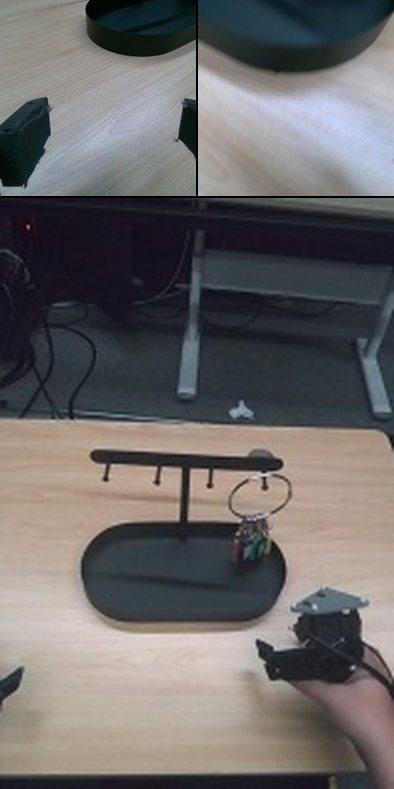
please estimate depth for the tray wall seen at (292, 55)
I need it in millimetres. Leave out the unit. 132
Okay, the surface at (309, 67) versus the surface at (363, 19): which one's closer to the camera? surface at (309, 67)
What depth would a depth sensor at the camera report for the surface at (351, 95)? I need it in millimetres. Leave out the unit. 153
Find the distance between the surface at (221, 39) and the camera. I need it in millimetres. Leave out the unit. 134
